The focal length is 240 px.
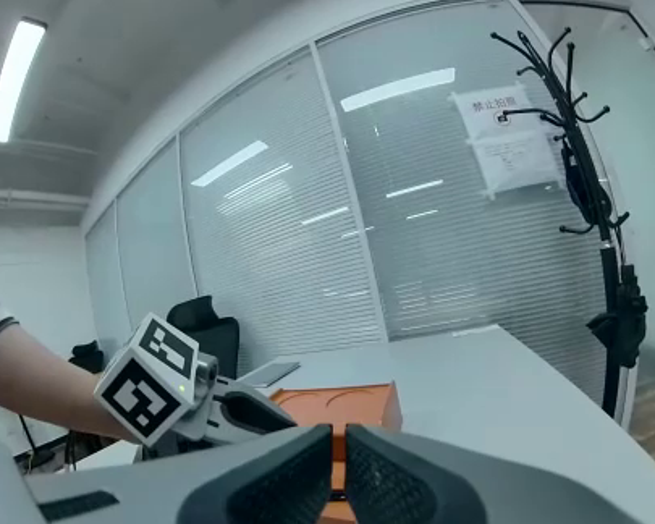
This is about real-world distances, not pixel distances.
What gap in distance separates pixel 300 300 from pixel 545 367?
0.985 meters

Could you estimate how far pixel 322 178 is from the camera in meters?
1.140

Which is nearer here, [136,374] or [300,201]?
[136,374]

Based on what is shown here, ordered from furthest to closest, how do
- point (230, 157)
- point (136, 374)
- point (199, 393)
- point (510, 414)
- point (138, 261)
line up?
point (138, 261) > point (230, 157) > point (510, 414) > point (199, 393) > point (136, 374)

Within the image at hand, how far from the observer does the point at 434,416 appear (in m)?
0.364

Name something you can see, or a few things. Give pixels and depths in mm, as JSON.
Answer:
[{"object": "box", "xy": [354, 406], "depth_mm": 341}]

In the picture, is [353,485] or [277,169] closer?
[353,485]

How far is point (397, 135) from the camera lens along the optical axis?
40.38 inches

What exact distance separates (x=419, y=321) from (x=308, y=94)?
125.5 cm

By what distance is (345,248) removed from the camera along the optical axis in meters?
1.084

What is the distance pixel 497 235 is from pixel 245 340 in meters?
1.336

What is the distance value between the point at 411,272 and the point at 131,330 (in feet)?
7.730

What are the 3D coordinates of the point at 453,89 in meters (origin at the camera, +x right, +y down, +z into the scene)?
(0.548, -0.787, 0.929)

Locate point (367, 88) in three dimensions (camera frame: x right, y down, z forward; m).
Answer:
(0.189, -0.853, 1.084)

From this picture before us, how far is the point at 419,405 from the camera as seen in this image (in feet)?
1.383

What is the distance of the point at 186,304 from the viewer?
1.256 m

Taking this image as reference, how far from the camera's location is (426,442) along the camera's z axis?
0.070 m

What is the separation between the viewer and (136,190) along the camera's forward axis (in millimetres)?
1811
